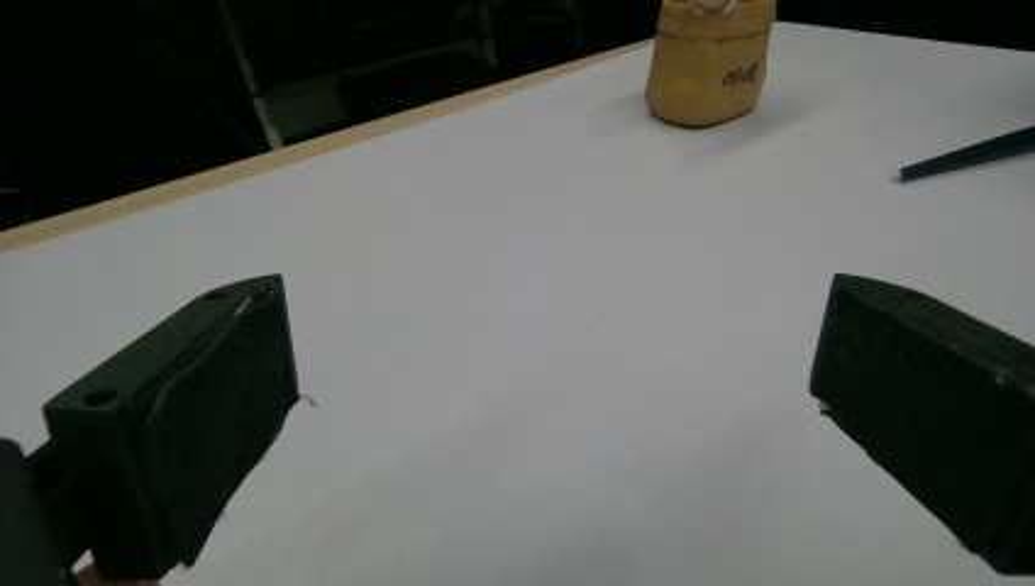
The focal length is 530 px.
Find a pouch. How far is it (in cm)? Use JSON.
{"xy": [711, 59], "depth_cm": 35.1}
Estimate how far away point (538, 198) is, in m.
0.32
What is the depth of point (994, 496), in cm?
6.4
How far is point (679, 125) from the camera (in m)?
0.39
